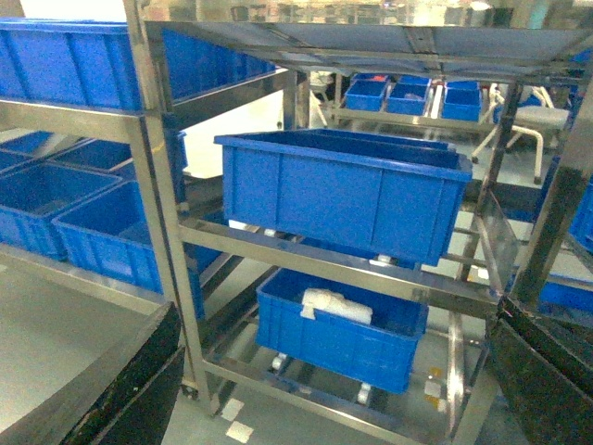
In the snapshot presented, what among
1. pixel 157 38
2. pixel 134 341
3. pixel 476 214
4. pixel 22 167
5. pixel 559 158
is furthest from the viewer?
pixel 22 167

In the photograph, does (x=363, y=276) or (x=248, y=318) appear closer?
(x=363, y=276)

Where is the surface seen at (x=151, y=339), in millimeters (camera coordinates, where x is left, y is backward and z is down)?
(33, -81, 24)

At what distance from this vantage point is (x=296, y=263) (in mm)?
696

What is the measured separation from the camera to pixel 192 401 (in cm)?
113.1

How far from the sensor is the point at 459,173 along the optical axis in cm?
57.5

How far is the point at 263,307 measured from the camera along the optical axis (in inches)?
38.48

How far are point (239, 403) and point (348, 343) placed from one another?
491mm

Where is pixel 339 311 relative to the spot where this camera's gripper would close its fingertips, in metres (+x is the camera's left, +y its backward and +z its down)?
(-0.075, -0.808, 0.174)

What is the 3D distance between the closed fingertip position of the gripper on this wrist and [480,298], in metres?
0.563

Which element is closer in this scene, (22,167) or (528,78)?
(528,78)

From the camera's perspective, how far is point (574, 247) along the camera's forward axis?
824 mm

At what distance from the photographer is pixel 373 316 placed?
41.25 inches

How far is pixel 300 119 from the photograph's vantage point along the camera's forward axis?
1324 mm

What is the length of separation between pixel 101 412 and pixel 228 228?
0.709 meters

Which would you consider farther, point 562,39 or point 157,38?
point 157,38

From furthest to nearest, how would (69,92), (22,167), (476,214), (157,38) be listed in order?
(22,167), (476,214), (69,92), (157,38)

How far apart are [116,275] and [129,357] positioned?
1.134 metres

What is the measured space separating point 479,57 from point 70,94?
0.820 m

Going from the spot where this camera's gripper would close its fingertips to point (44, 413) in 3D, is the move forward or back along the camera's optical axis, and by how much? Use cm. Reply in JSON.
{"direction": "back", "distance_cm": 3.6}

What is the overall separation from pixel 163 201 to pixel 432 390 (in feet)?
3.257

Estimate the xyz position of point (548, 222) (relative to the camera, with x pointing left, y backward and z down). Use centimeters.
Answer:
(-32.0, -48.9, -1.0)

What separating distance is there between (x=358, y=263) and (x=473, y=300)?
19.6 centimetres

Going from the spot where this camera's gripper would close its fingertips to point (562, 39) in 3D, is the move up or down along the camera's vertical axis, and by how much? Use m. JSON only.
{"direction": "up", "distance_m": 0.260}

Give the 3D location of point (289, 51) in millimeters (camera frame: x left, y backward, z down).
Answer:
(34, -817, -392)

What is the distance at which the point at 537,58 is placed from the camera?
0.588 meters

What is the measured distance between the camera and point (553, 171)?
0.474 meters
